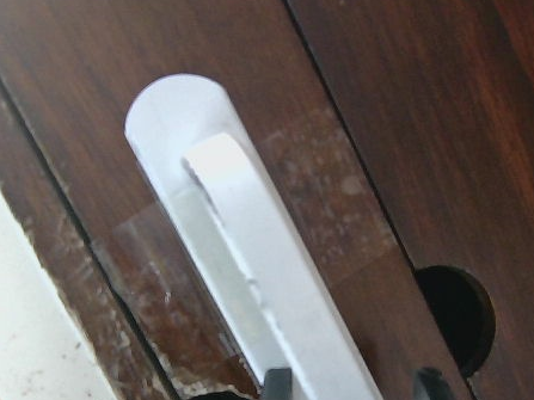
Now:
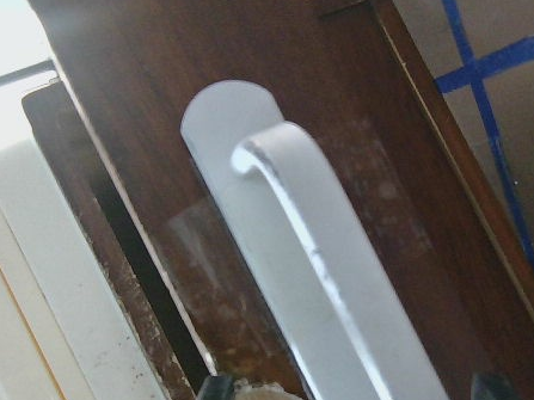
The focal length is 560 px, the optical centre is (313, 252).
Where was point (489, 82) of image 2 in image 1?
out of view
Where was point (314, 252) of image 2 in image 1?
moved
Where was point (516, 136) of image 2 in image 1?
out of view
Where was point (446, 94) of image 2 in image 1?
out of view
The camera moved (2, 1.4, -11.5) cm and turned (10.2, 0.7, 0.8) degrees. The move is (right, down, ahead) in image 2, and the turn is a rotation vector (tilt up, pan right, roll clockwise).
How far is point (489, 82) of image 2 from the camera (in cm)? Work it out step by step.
Match in image 1: out of view, so can't triangulate
Depth by eye ≈ 28.1 cm
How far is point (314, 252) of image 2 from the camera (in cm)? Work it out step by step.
Match in image 1: it moved, so can't triangulate
Depth by eye ≈ 13.0 cm
